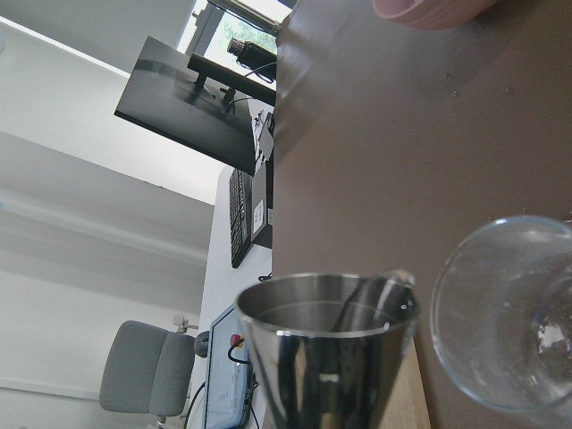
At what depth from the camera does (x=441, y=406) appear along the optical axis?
370mm

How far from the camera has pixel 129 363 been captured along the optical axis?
7.014ft

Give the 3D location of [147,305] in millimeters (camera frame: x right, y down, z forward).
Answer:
(-886, 565, 2660)

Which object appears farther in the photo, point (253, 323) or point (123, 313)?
point (123, 313)

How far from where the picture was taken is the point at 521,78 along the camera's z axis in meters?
0.41

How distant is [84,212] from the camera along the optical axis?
2.36 m

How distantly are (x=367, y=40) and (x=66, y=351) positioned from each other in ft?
7.55

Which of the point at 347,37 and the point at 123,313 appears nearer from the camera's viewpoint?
the point at 347,37

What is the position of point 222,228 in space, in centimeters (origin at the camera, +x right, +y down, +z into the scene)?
(-23.4, 4.1, 151.1)

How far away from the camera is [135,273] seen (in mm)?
2719

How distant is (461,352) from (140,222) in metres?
2.52

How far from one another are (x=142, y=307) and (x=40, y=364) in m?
0.63

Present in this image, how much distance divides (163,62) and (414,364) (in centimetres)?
100.5

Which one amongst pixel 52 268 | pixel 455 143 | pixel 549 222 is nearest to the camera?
pixel 549 222

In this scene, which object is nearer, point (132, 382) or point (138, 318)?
point (132, 382)

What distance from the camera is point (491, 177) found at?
15.82 inches

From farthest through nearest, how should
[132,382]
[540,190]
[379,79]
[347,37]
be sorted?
1. [132,382]
2. [347,37]
3. [379,79]
4. [540,190]

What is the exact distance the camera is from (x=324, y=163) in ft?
2.37

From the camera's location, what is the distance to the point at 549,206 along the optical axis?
34.1 centimetres

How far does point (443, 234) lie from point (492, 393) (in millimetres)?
307

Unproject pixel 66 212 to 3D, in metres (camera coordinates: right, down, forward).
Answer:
(-1.228, -0.026, 2.321)

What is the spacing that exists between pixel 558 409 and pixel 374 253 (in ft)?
1.33

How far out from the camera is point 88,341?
235.8 centimetres
